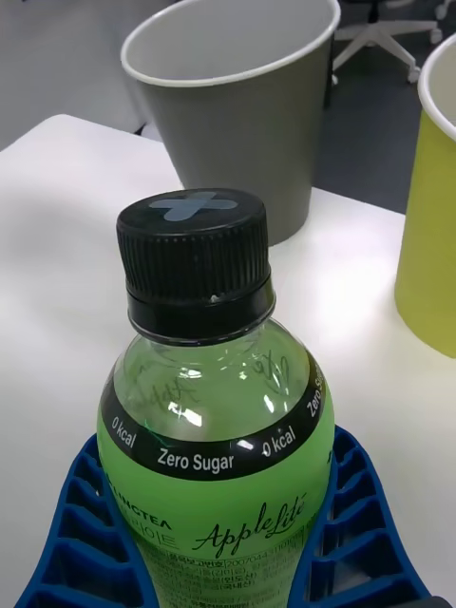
**Can you tell how far the surface at (235, 47) is from the camera, in centimeters? Number only.**
44.6

**how much behind the surface at (337, 171) is the surface at (133, 93)
Give it in centimeters. Number only.**
31.0

**Can you see whether the surface at (346, 192) or the surface at (426, 310) is farther from the camera?**
surface at (346, 192)

**What's the camera depth reading for the surface at (390, 333), in centimeters? Number only.**
39.2

**How far back from the lens is the surface at (17, 456), in centimeters? Number only.**
38.6

**Measure how far the surface at (337, 171) and the surface at (346, 192) are from each other. Give it in centimeters. Number only.**
14.4

